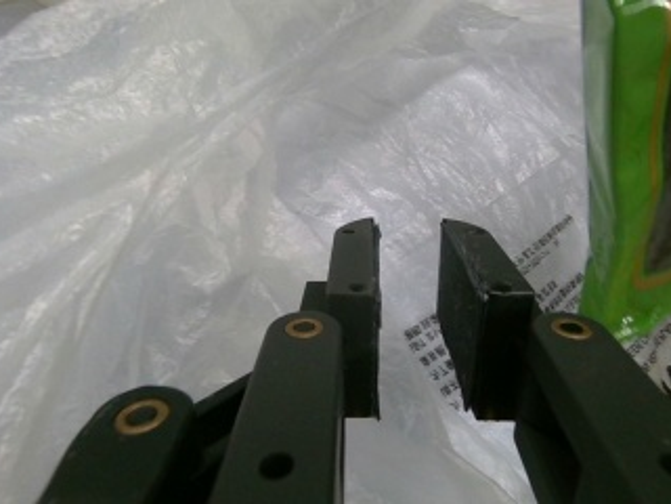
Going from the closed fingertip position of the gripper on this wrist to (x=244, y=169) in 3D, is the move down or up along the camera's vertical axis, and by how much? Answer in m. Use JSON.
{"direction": "up", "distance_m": 0.034}

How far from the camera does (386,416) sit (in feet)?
0.427

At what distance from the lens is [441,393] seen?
5.36 inches

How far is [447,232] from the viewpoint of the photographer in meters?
0.098

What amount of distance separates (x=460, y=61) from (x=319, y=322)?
0.180m

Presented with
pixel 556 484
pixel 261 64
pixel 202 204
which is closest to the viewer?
pixel 556 484

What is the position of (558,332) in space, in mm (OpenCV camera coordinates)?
(34, 12, 68)

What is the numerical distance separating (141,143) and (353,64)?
92 millimetres

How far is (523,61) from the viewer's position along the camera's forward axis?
22.2cm

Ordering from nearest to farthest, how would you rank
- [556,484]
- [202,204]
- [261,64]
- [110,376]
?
[556,484] < [110,376] < [202,204] < [261,64]

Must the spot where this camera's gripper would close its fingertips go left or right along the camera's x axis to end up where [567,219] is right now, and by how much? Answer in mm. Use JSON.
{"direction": "right", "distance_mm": 79}

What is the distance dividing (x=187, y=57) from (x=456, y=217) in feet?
0.378

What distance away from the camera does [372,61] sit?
193mm

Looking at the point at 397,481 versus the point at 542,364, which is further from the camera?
the point at 397,481

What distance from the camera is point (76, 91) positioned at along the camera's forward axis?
0.498ft

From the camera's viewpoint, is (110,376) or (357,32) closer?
(110,376)

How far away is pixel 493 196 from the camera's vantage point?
0.177 metres

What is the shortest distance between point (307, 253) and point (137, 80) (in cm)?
8.5

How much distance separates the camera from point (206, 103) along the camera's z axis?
16.3 centimetres

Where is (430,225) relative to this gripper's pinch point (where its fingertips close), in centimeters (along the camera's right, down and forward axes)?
(1.8, -1.6, 5.1)

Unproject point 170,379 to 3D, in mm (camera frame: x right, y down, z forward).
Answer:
(-44, 34, 123)

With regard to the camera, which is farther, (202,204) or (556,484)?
(202,204)

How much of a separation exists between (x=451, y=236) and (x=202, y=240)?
0.080 m

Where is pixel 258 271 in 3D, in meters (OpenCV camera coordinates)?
(-0.023, 0.006, 0.140)

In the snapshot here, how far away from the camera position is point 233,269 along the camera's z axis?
139 millimetres

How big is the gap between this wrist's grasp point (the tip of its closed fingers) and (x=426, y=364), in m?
0.041

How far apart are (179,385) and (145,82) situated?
0.341 ft
